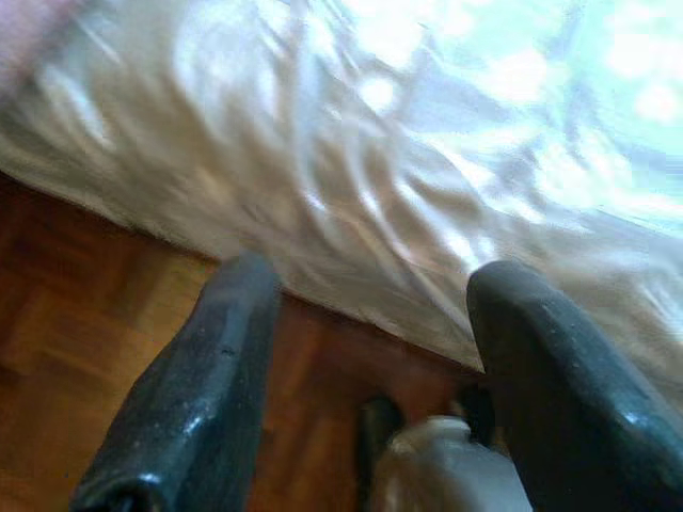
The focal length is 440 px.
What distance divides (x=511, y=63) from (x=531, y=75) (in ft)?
0.048

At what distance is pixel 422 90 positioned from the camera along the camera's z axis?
0.254 meters

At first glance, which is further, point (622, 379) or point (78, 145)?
point (78, 145)

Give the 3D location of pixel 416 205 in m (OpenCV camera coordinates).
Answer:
(0.046, -0.029, 0.255)

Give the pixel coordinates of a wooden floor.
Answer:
(75, 321)

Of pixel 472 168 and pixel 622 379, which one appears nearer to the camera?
pixel 622 379

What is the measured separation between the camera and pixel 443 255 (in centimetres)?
26.1

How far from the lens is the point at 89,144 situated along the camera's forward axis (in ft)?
0.918

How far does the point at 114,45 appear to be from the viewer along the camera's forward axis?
252 millimetres

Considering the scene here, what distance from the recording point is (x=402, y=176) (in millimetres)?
252

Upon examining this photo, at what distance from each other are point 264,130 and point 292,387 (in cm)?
48.5

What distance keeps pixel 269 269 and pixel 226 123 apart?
18.2 centimetres

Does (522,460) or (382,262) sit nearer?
(522,460)

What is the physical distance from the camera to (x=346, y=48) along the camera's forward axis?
0.828ft

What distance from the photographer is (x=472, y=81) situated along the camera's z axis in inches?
10.19

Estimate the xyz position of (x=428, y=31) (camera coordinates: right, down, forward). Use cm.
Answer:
(5.5, -13.6, 26.0)

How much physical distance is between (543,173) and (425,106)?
0.083 meters

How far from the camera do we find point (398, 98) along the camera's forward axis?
25.2 centimetres
